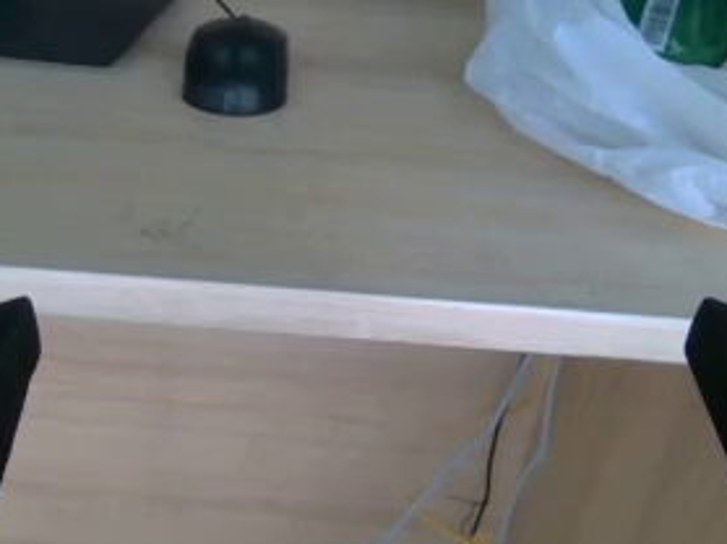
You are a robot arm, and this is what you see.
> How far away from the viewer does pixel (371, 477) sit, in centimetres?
It's about 93.2 cm away.
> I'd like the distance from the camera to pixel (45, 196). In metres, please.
That's 0.323 m.
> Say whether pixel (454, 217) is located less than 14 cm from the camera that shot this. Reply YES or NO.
NO.
